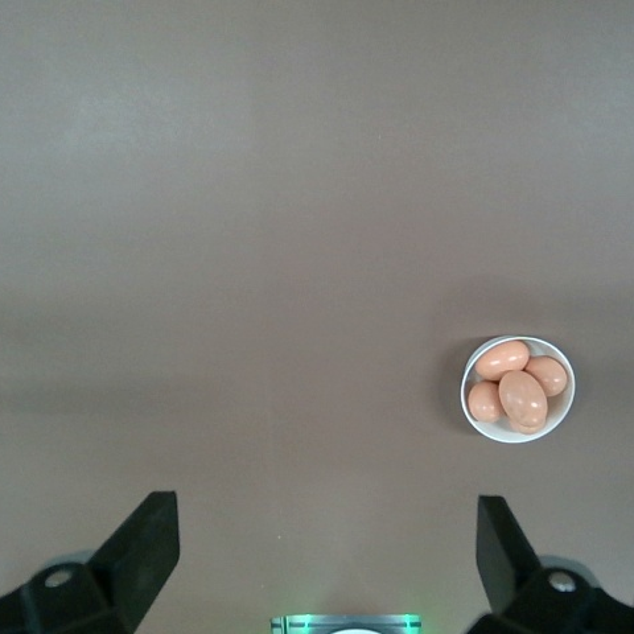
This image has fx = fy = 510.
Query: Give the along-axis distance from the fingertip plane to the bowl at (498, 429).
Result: ~37.2 centimeters
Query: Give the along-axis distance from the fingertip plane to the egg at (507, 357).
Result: ~36.5 centimeters
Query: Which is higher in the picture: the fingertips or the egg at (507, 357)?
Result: the egg at (507, 357)
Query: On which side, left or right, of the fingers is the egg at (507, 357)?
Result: right
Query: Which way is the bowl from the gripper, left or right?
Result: right
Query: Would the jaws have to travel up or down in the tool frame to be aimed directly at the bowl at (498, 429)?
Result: down
